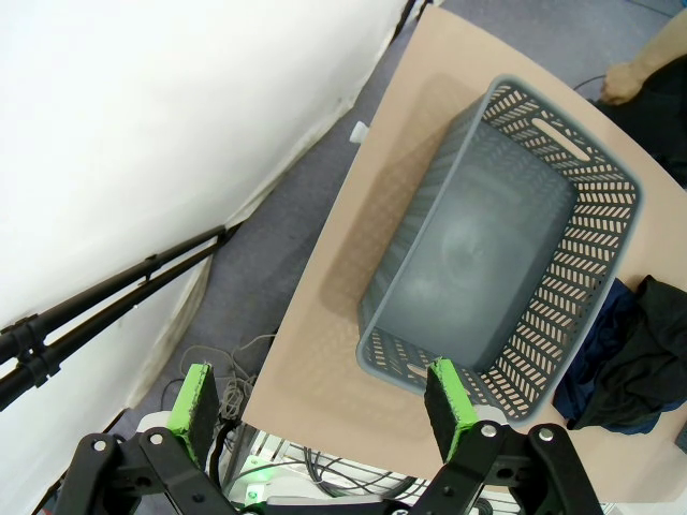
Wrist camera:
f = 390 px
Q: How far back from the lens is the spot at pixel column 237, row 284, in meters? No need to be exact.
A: 1.26 metres
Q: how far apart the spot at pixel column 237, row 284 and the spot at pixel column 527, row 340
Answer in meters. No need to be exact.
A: 1.01 metres
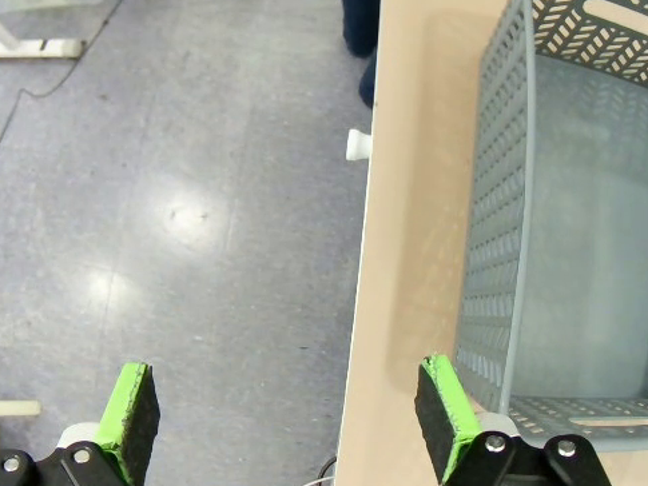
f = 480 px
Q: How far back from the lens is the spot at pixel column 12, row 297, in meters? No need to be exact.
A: 1.15 metres
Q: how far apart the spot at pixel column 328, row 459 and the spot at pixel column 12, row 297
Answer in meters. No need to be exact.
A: 0.95 metres
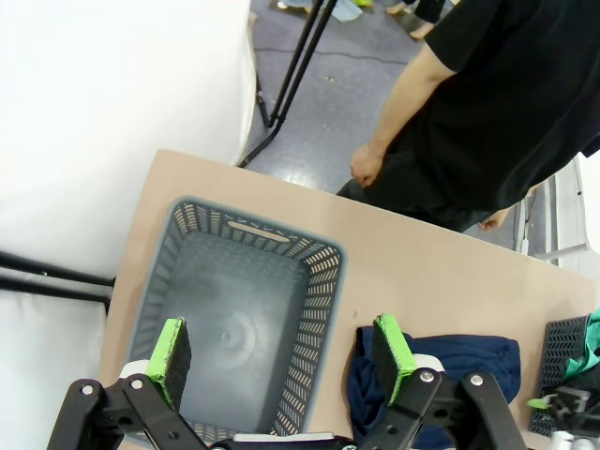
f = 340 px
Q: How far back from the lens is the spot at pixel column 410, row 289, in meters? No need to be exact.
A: 0.57 metres
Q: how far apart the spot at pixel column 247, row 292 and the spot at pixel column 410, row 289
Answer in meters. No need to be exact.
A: 0.28 metres
